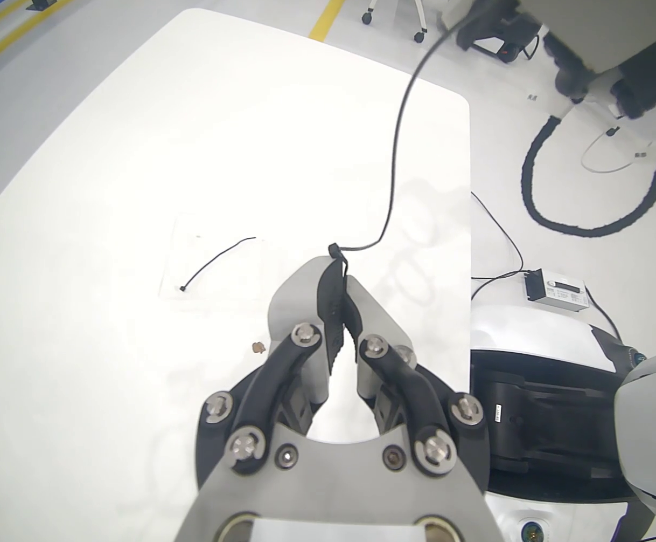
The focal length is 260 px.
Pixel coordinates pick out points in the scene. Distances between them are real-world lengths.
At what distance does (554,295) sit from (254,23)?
1350 millimetres

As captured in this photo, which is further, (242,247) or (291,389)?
(242,247)

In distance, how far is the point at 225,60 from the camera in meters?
0.425

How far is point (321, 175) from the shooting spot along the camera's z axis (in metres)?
0.368

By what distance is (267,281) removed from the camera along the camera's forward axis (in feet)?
0.971

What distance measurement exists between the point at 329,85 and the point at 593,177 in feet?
6.757

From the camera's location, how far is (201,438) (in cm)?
6.7

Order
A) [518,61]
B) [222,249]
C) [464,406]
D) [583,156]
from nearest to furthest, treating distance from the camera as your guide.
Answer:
[464,406] < [222,249] < [583,156] < [518,61]

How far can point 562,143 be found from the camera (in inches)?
62.15

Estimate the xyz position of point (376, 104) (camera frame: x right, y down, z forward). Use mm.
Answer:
(84, -293, 448)

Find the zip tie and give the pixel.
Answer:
(398,125)

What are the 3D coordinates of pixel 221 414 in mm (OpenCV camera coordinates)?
(-30, 41, 72)

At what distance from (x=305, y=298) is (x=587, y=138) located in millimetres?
2646

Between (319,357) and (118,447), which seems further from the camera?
(118,447)

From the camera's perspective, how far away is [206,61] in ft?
1.362

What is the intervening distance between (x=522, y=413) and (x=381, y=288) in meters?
0.623

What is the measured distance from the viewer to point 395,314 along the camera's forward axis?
11.97 inches

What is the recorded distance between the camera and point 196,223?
30.7 cm
